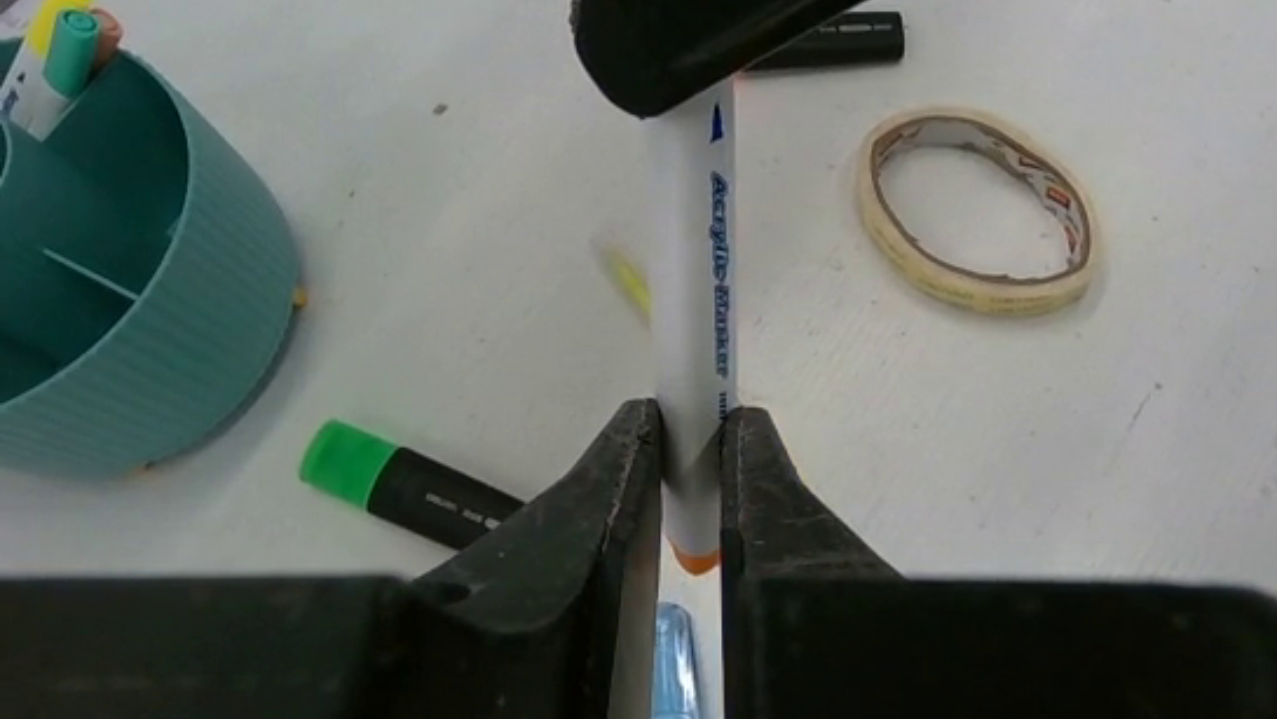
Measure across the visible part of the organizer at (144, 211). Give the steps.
Physical size: about 14.4 cm
Edge pixels: (148, 66), (148, 462)
Size in pixels = 462 - 66 = 396 px
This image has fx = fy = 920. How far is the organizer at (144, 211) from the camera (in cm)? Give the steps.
Distance from the camera = focal length * physical size / size in pixels = 920 * 14.4 / 396 = 33.5 cm
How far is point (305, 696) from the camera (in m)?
0.034
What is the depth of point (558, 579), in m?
0.079
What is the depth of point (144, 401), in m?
0.312
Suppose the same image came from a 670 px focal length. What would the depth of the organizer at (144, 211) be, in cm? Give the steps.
Distance from the camera = focal length * physical size / size in pixels = 670 * 14.4 / 396 = 24.4 cm
